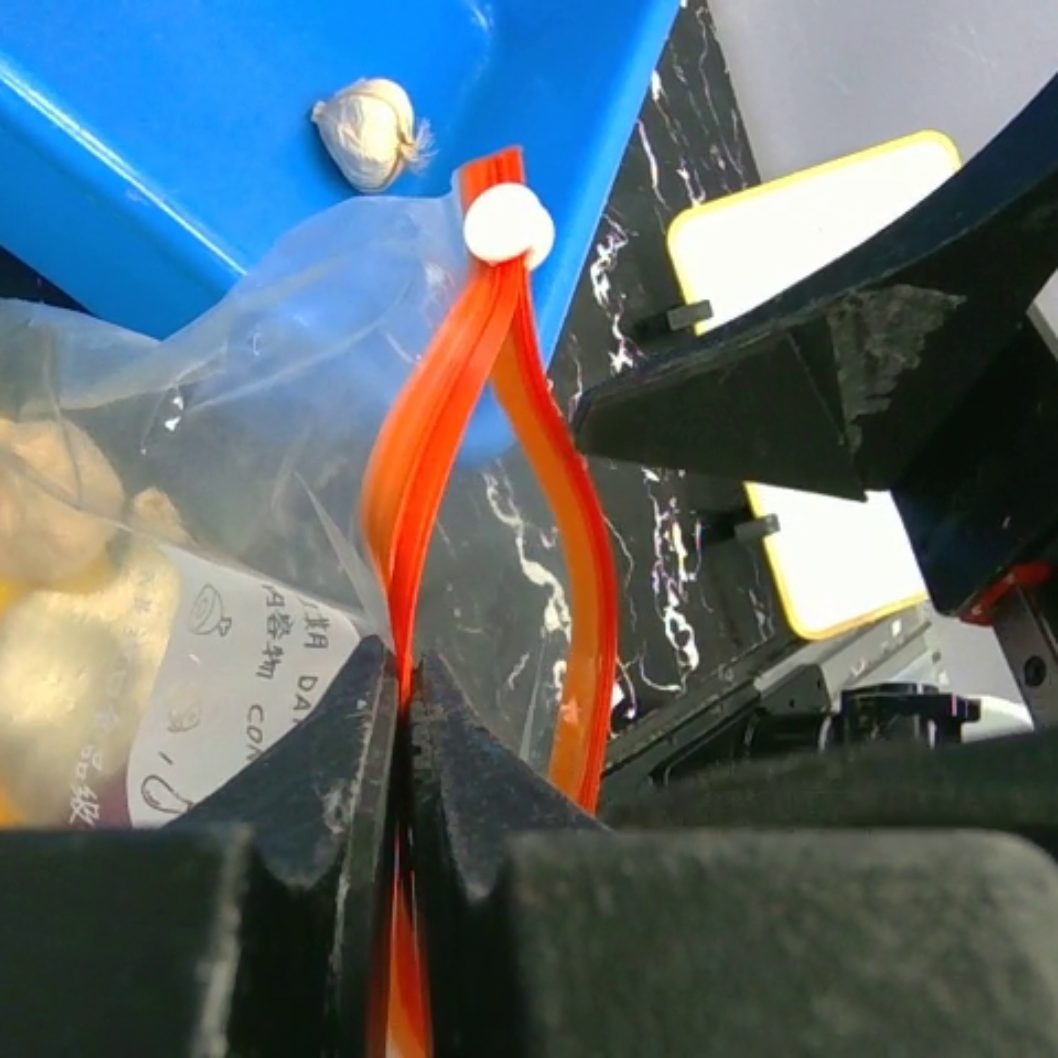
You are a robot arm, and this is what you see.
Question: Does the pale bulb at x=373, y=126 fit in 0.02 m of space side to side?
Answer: nope

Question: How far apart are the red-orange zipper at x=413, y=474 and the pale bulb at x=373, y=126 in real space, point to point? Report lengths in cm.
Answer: about 37.4 cm

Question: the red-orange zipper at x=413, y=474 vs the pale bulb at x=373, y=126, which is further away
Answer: the pale bulb

